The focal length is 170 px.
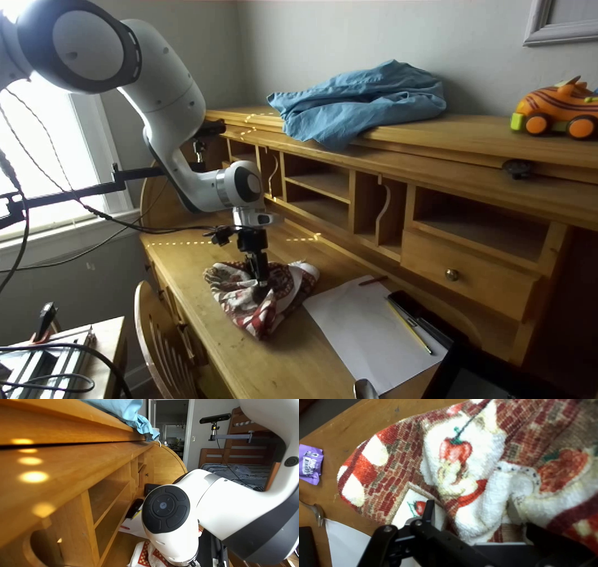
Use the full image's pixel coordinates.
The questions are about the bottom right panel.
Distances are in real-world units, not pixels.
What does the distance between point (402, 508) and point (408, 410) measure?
4.43 inches

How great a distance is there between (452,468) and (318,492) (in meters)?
0.356

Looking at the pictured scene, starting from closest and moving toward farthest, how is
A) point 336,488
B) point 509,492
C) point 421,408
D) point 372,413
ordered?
point 509,492 → point 421,408 → point 372,413 → point 336,488

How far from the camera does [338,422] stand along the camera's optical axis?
0.275 meters

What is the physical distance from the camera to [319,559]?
410 mm

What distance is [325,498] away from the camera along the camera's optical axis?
1.124ft

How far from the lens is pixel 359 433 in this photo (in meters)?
0.248

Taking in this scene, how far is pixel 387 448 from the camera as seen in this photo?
0.525 feet

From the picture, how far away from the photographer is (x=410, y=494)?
156 millimetres

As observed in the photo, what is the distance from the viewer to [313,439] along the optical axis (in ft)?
1.083

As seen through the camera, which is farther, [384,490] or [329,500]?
[329,500]

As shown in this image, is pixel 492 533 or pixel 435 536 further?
pixel 492 533

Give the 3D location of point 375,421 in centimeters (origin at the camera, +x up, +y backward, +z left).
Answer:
(8.4, -22.6, 9.8)

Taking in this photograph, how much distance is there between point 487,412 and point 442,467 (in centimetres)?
5.0

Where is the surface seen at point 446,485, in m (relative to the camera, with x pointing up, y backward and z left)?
(-0.001, -0.126, 0.002)

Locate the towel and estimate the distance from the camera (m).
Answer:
(467, 467), 0.123 m

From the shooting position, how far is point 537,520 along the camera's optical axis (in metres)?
0.099

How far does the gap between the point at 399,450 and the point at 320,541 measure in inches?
14.78
